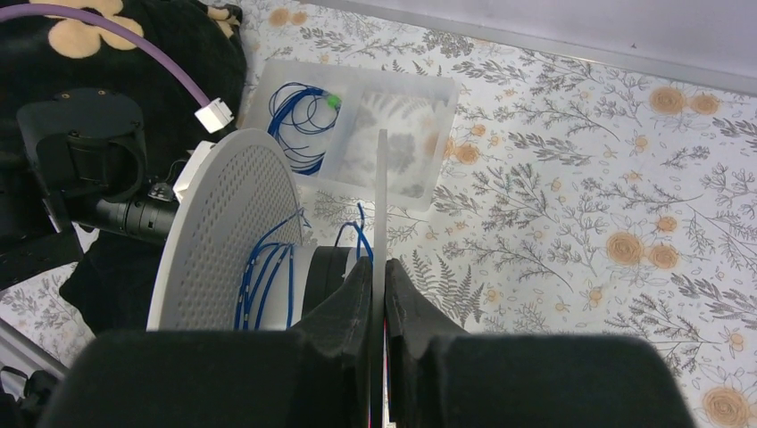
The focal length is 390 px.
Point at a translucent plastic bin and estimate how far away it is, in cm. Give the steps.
Location: (401, 102)
Edge pixels: (333, 190), (359, 68)
Size in the image = √((359 - 333)² + (190 - 68)²) = 125 px
True size ≈ 18.2 cm
Depth = focal length · true size / size in the image = 390 · 18.2 / 125 = 56.8 cm
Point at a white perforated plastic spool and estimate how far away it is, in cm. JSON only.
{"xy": [240, 198], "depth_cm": 16.5}
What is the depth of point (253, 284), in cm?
17.1
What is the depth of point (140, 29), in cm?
47.0
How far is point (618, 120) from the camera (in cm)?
49.3
